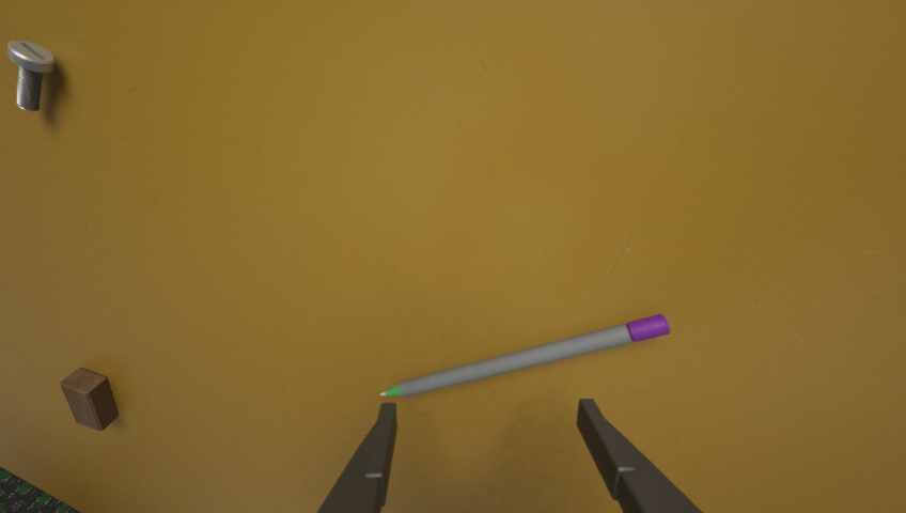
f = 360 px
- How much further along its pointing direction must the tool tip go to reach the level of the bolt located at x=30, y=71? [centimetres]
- Approx. 3.9 cm.
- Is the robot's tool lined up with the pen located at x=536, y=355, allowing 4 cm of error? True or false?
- True.
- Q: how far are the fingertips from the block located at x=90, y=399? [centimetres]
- Approx. 28.4 cm.
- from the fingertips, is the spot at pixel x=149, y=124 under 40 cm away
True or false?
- True.
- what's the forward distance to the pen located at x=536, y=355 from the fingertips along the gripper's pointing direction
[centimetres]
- Approx. 3.0 cm.
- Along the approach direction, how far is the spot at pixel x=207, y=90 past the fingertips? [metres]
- Approx. 0.035 m.
